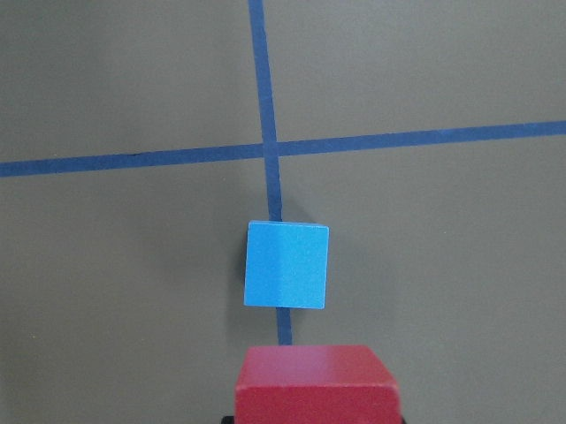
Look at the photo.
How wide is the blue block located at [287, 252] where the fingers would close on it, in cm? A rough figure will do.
The blue block located at [287, 252]: about 5 cm.
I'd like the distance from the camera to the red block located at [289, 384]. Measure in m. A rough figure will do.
Depth: 0.13 m.
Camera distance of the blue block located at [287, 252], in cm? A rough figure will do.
Maybe 24 cm.
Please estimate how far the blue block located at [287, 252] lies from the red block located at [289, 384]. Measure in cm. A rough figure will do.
About 12 cm apart.
